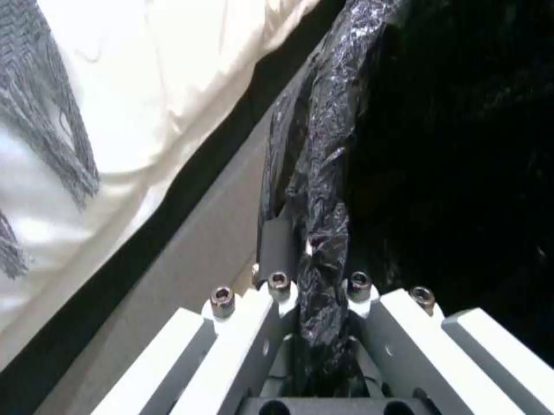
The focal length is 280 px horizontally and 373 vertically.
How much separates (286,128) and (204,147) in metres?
0.364

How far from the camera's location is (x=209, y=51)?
0.401 meters

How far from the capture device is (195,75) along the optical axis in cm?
38.6

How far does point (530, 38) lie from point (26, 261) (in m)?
0.355

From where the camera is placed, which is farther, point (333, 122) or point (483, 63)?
point (483, 63)

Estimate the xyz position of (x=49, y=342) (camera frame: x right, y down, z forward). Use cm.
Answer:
(-25.5, 11.0, 31.2)

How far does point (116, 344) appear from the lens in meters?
0.408

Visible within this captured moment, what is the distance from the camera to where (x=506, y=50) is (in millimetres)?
154

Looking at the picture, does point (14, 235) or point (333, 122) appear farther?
point (14, 235)

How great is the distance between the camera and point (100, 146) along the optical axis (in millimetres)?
274

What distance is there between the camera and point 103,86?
10.93 inches

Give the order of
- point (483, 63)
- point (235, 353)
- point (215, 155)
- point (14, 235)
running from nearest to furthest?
point (235, 353) → point (483, 63) → point (14, 235) → point (215, 155)

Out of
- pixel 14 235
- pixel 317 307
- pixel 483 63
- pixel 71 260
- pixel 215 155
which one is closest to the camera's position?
pixel 317 307

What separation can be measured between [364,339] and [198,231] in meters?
0.433

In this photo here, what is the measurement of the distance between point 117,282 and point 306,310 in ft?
1.195

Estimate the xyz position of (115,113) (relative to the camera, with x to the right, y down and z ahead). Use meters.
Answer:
(-0.167, -0.075, 0.288)

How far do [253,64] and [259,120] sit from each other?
129mm

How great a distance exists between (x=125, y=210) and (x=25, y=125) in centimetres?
11.4

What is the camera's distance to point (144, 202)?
349 mm

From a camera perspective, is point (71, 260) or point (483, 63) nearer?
point (483, 63)

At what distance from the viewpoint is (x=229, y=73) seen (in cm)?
44.2

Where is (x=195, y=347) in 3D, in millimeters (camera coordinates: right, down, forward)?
(-24, 30, 82)

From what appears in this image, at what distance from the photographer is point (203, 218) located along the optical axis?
502 mm
